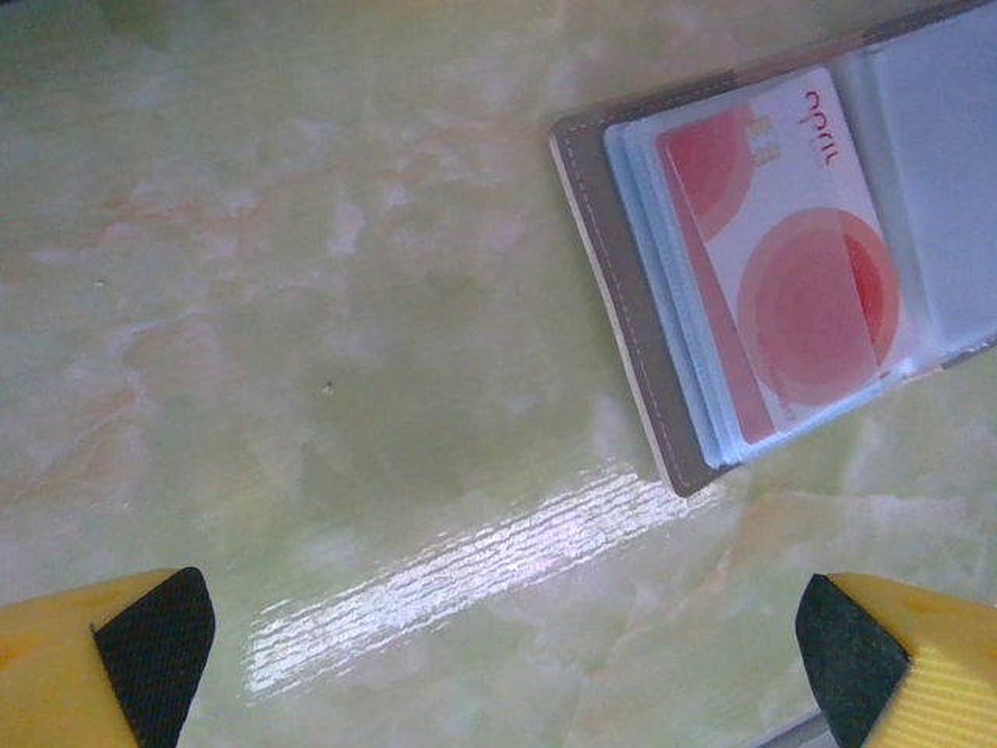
Is the gripper going to be short of the card holder at (912, 78) even after moving 0.08 metres in the direction it points? Answer in JSON.
=> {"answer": true}
